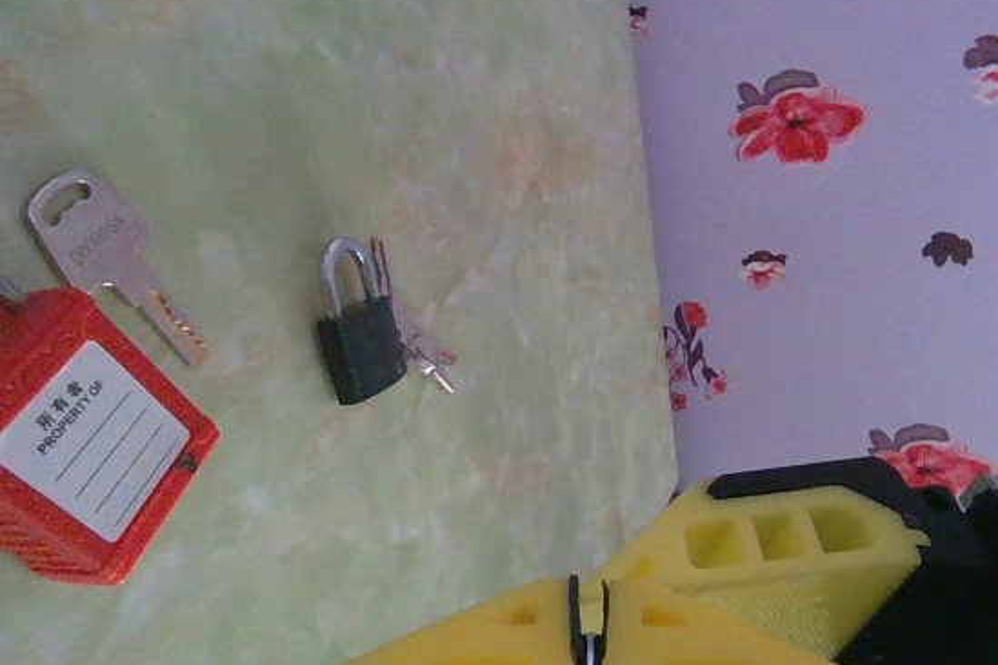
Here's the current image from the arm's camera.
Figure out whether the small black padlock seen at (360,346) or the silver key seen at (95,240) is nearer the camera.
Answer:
It's the silver key.
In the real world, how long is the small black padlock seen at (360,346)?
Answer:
Maybe 0.050 m.
